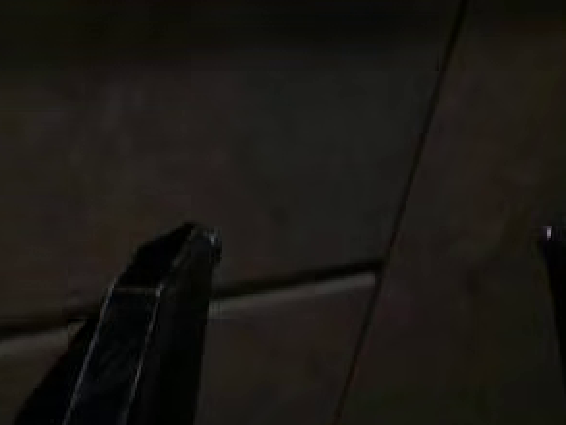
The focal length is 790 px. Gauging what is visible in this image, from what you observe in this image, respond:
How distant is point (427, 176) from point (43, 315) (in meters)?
0.175

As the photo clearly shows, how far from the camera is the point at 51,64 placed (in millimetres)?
255

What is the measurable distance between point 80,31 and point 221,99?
57 mm

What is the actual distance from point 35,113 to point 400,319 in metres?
0.224

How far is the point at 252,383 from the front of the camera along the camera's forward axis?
16.40 inches

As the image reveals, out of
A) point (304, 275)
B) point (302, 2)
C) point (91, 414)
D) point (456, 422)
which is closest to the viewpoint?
point (91, 414)

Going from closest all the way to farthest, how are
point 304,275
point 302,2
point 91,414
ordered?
point 91,414 → point 302,2 → point 304,275

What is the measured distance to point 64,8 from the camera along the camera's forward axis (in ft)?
0.790

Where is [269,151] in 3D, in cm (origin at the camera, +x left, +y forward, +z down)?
(0.5, 30.8, -2.4)

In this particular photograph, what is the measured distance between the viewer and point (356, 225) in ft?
1.155

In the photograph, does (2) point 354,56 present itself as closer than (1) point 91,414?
No

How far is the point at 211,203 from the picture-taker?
1.047 feet

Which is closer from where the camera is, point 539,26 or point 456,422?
point 539,26

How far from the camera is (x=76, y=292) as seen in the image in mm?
337

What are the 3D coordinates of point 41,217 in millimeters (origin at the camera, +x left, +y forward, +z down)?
(91, 302, 1)

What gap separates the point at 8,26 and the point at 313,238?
16.3cm

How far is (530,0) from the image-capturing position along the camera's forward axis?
0.286 m

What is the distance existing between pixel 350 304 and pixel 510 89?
135 millimetres

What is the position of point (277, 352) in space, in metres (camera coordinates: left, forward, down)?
(0.003, 0.403, 0.070)

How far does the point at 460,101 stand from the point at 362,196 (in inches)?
2.34

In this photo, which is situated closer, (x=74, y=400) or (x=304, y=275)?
(x=74, y=400)

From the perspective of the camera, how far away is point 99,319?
0.282 ft

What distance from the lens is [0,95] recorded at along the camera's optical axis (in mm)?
259
